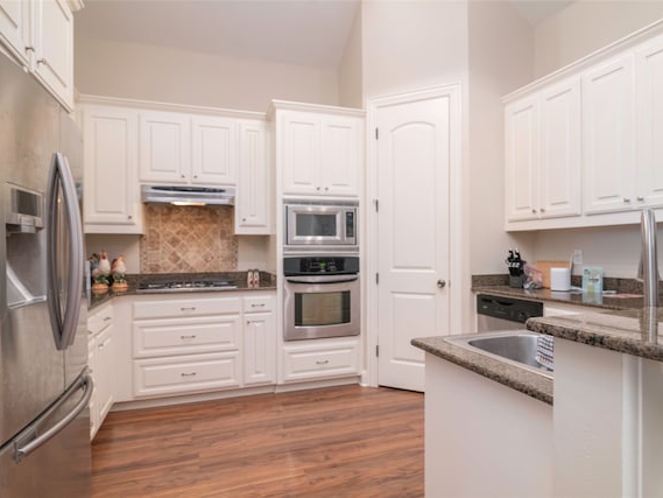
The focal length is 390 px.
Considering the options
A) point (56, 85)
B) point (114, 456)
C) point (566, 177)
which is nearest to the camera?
point (56, 85)

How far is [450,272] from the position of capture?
10.4ft

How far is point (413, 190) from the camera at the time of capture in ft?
10.9

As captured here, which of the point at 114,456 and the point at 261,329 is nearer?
the point at 114,456

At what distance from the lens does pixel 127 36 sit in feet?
11.8

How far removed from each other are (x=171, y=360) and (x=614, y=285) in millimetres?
3316

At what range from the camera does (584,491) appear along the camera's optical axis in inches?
28.2

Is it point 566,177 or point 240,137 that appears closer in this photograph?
point 566,177

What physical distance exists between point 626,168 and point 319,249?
7.23 ft

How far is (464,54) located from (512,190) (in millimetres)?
1162

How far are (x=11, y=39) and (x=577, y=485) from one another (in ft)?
7.22

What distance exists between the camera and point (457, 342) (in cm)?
133

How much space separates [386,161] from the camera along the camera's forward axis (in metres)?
3.42

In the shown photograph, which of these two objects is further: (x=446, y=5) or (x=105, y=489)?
(x=446, y=5)

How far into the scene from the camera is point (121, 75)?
3.64 metres

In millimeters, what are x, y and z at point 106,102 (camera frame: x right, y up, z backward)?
(-1822, 1189, -3174)

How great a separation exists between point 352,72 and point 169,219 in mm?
2258

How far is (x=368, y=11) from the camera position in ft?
11.6

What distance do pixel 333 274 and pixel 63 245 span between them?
2260 mm

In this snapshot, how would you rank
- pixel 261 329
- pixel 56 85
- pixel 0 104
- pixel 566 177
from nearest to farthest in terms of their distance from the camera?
pixel 0 104 < pixel 56 85 < pixel 566 177 < pixel 261 329

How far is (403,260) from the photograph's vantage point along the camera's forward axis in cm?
334

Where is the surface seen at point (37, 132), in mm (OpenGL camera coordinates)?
(-952, 378, -1271)

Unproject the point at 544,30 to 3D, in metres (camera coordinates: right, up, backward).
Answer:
(1.81, 1.85, -3.33)
